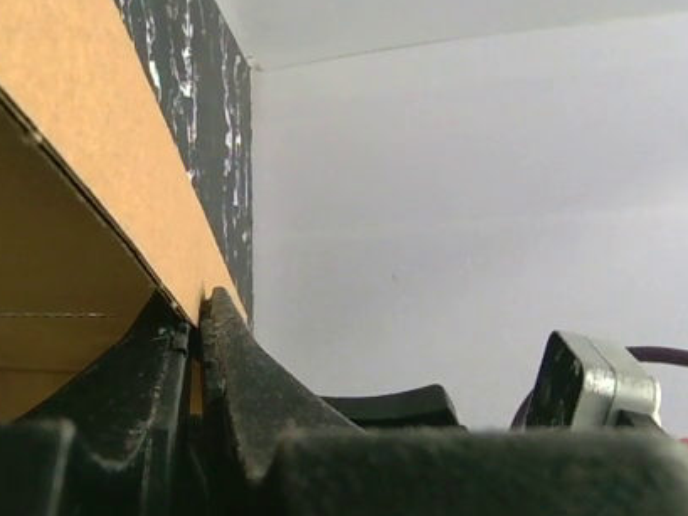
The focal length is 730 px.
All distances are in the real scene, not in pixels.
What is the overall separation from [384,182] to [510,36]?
0.235 metres

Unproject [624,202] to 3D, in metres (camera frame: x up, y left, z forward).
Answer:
(0.062, -0.296, 0.848)

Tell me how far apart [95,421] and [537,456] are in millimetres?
56

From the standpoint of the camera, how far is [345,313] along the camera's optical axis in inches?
33.45

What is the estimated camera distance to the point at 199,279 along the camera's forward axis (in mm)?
140

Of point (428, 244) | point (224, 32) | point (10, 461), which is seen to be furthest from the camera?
point (428, 244)

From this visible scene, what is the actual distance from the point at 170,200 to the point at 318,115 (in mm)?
809

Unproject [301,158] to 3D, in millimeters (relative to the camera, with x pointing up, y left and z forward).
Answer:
(123, 54, 903)

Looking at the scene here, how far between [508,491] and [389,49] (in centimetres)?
93.3

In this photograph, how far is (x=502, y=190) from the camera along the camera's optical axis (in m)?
0.867

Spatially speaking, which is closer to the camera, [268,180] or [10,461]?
[10,461]

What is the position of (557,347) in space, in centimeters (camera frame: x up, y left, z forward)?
(-2.9, -7.0, 26.3)

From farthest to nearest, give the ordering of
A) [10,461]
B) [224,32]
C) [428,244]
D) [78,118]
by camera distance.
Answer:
[428,244] > [224,32] > [78,118] > [10,461]

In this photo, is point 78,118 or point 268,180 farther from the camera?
point 268,180

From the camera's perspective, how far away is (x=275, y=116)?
923mm

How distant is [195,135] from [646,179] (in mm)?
500

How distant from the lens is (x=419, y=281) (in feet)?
2.788

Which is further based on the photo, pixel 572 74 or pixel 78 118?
pixel 572 74

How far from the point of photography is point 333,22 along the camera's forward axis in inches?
33.48

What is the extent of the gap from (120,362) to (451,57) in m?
0.870

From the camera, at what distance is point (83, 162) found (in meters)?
0.081

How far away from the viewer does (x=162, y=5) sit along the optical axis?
1.883ft

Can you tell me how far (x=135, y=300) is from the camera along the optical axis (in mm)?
148
